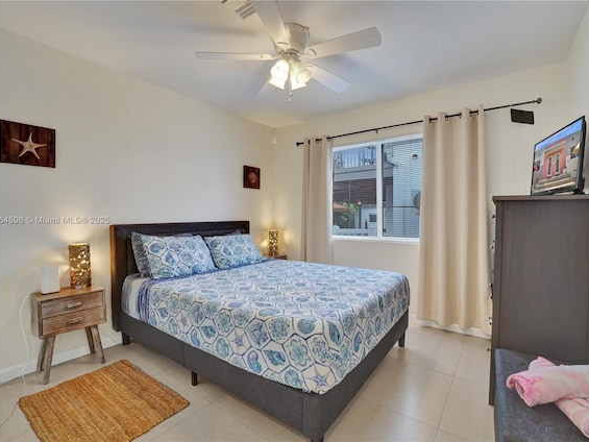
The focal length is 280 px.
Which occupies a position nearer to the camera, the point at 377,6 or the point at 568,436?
the point at 568,436

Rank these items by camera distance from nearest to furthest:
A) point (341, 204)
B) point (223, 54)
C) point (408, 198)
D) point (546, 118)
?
1. point (223, 54)
2. point (546, 118)
3. point (408, 198)
4. point (341, 204)

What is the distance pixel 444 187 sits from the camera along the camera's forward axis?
2.92m

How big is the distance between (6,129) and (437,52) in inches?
135

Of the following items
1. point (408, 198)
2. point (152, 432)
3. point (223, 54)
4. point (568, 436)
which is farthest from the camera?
point (408, 198)

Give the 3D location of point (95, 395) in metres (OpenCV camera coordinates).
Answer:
(-1.36, 1.20, 2.02)

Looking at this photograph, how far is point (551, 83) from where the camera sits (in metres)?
2.46

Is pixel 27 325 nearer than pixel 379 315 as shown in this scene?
No

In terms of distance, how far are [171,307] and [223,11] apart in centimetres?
210

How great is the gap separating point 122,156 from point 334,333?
2638 millimetres

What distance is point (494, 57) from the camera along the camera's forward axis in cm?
238

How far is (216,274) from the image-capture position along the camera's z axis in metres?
2.73

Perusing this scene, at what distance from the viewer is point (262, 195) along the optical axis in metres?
4.34

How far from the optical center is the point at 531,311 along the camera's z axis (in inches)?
59.8

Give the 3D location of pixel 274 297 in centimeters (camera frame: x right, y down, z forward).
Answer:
(-13, 53, 198)

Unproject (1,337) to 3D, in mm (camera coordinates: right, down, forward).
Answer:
(-2180, 869, 2241)

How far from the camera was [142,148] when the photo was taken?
2998 mm

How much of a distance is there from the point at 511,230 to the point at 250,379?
5.72 feet

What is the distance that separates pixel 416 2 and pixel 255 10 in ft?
3.36

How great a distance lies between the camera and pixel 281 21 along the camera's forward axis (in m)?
1.75

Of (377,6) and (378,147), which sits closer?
(377,6)

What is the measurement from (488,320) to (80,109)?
4.26 metres

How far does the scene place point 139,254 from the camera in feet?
8.98
